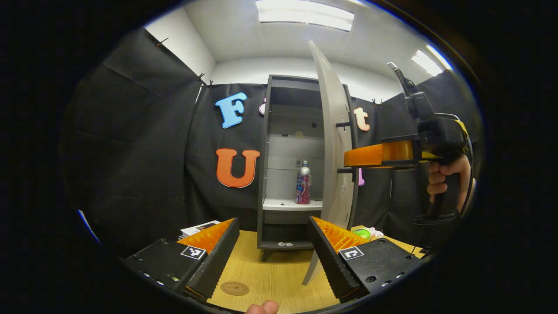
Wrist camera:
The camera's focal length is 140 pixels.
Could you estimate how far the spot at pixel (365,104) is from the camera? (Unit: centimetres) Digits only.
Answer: 112.4
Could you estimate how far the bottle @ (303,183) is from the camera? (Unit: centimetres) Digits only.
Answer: 55.8
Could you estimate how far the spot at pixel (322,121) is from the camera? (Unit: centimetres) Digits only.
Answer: 83.7
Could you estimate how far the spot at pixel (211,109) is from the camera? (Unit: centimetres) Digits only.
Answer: 102.3
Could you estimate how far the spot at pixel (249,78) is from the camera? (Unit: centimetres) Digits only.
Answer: 146.7
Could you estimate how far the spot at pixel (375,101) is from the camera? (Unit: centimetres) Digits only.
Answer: 119.1
